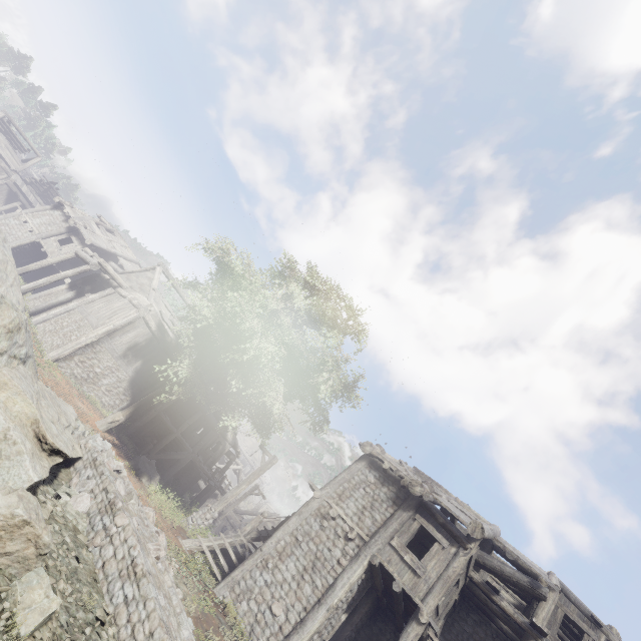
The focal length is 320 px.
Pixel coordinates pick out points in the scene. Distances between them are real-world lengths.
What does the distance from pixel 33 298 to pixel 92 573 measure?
23.5 metres

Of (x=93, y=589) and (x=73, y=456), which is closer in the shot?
(x=93, y=589)

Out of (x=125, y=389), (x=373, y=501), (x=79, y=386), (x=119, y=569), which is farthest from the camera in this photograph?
(x=125, y=389)

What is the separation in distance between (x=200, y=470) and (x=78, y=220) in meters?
23.3

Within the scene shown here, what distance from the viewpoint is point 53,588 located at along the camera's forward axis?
523 cm

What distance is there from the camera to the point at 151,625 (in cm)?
565

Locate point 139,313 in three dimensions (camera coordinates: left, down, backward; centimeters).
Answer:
(1069, -38, -1895)

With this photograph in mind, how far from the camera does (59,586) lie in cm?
535

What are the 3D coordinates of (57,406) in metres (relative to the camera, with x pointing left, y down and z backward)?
(7.34, 2.39, -8.95)

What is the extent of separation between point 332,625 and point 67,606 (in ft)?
30.2

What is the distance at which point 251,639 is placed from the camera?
385 inches

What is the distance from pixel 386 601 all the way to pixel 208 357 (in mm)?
12785

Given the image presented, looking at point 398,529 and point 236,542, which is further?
point 236,542

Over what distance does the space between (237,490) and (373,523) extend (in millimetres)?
6759

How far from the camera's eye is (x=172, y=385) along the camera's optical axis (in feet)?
50.3

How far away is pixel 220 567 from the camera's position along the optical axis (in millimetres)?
13594

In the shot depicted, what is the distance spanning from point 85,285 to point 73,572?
2252cm

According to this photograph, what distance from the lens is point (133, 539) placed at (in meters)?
6.92

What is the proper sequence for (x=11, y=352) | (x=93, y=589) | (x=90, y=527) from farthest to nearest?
(x=11, y=352)
(x=90, y=527)
(x=93, y=589)

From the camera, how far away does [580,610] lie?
12820 millimetres

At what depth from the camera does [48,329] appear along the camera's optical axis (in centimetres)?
1877

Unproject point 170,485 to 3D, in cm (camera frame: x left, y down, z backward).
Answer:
(1040, 1145, -2227)

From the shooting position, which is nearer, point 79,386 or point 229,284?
point 229,284
